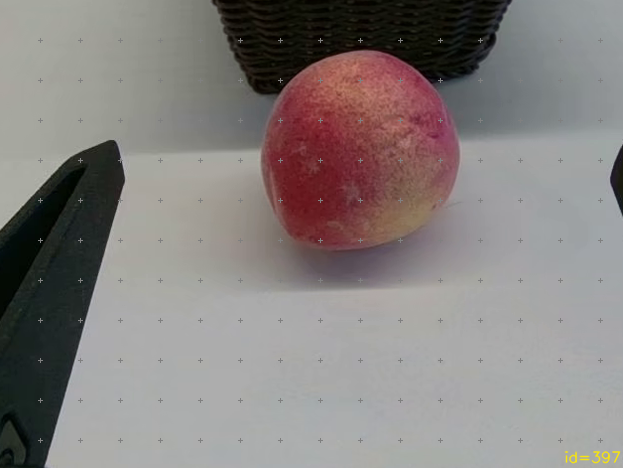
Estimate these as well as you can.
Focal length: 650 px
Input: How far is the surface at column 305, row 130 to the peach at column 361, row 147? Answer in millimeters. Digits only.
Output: 24
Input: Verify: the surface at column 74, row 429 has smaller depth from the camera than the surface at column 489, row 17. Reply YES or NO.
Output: YES
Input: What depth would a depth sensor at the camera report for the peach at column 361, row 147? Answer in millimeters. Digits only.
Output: 256
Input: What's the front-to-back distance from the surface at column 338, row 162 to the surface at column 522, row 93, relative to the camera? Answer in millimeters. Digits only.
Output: 160
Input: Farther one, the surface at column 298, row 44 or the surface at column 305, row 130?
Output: surface at column 298, row 44
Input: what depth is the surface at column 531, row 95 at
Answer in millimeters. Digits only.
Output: 416
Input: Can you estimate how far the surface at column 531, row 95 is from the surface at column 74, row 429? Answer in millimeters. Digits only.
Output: 333
